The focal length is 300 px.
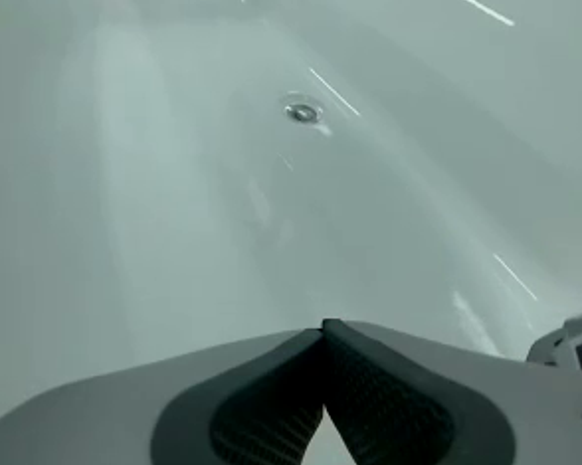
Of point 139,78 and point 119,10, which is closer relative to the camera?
point 139,78

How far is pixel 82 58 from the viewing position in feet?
1.52

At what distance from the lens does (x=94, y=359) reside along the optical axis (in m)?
0.24

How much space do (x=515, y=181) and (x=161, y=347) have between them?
46.0 cm

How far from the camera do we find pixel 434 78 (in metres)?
0.39

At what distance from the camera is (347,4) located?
0.48 metres

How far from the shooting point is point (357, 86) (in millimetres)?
515

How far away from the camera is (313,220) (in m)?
0.37

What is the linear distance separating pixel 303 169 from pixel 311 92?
0.21 m

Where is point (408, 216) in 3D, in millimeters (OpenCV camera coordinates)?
(162, -19, 393)

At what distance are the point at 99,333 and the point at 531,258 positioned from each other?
508 mm

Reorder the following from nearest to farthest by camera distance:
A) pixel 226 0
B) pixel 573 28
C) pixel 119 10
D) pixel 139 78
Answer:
pixel 573 28 < pixel 139 78 < pixel 119 10 < pixel 226 0

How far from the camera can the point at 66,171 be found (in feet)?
1.09

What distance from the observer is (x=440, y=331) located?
31.2 centimetres

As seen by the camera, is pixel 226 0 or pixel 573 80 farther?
pixel 226 0

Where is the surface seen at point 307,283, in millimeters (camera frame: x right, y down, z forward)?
(18, 56, 322)

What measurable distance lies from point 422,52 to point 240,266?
16.67 inches

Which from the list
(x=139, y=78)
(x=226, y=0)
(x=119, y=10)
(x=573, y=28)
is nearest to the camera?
(x=573, y=28)

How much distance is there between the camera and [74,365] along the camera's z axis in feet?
0.76

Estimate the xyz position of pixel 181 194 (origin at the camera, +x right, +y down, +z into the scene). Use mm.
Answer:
(-133, -43, 351)

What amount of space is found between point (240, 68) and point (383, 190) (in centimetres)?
37.7

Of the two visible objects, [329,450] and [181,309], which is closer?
[329,450]

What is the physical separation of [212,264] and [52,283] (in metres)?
0.16
